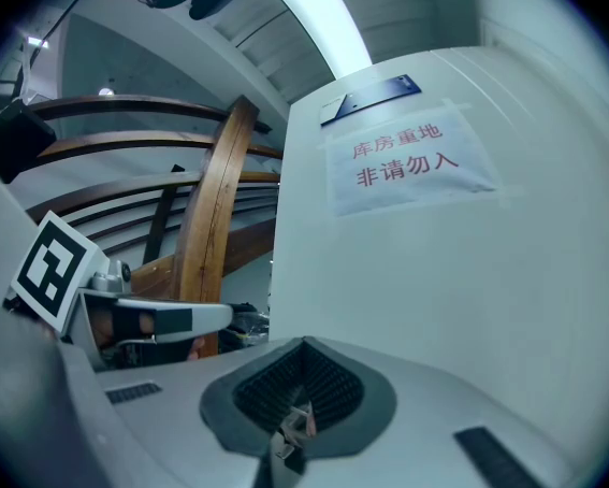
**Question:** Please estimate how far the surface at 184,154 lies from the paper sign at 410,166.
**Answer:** 239.2 cm.

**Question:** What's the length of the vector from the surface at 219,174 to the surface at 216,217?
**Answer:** 18.2 cm.

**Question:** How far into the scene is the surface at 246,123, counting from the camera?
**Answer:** 73.5 cm.

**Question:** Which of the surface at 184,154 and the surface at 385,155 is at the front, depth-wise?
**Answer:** The surface at 385,155.

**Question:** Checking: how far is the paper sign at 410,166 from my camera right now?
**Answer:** 24.0 cm.

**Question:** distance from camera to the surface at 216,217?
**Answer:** 55.8 cm.

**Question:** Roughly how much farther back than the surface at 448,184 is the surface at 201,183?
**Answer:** 34.3 cm.

